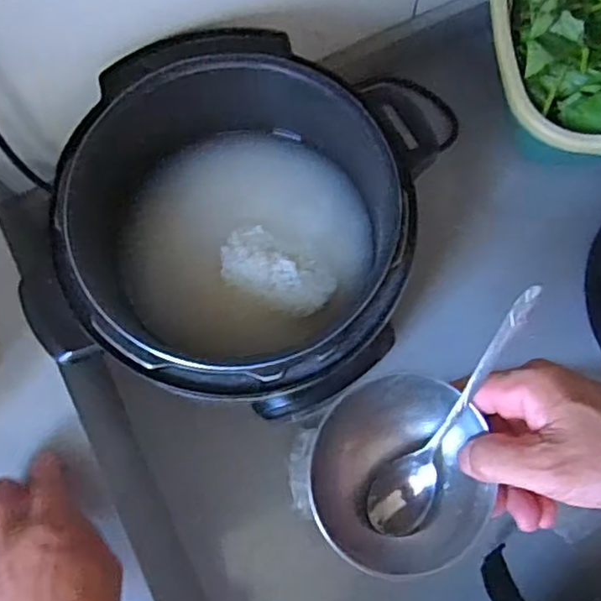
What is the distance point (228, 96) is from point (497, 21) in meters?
0.296

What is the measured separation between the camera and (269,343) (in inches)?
21.76

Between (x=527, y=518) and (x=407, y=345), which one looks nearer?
(x=527, y=518)

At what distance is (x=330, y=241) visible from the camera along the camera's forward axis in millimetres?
553

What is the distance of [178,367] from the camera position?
45.1 cm

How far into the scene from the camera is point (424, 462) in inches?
15.11

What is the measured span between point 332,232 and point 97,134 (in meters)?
0.201

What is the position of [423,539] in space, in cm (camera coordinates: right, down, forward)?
(7.3, 14.3, 38.0)

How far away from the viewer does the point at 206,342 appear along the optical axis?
0.547m

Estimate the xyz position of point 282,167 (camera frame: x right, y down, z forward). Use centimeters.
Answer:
(-1.5, -11.2, 55.1)

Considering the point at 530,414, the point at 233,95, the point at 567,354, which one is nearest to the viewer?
the point at 530,414

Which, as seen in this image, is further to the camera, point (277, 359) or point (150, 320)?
point (150, 320)

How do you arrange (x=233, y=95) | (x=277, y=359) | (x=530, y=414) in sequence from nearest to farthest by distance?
(x=530, y=414), (x=277, y=359), (x=233, y=95)

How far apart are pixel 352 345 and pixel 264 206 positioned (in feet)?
0.535

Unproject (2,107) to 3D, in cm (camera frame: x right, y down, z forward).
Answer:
(-23.9, -15.4, 53.0)

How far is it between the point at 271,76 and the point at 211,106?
5.4cm

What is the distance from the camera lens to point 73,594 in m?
0.391

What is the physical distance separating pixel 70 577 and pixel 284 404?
17.8 cm

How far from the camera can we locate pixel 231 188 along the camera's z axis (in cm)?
55.3

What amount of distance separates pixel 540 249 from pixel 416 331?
0.500 ft

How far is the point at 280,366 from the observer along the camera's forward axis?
0.449 m

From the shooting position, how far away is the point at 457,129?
68.8 cm

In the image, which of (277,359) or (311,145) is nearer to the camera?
(277,359)
